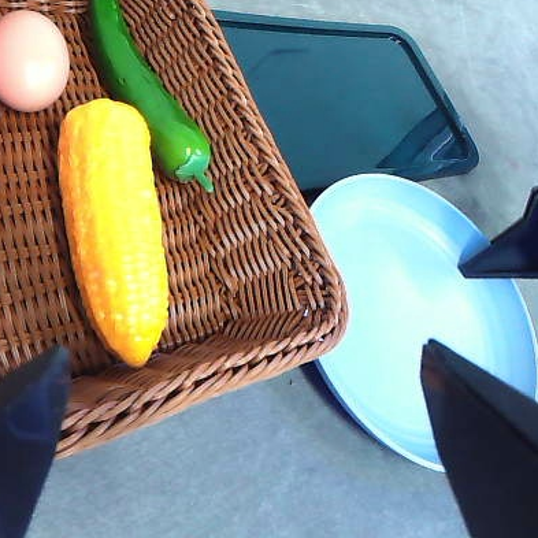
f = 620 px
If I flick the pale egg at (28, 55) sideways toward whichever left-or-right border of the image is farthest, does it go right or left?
Right.
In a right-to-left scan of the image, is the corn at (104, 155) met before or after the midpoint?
After.
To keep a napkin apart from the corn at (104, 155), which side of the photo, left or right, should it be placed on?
Right.
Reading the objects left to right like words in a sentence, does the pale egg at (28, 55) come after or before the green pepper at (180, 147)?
Before.
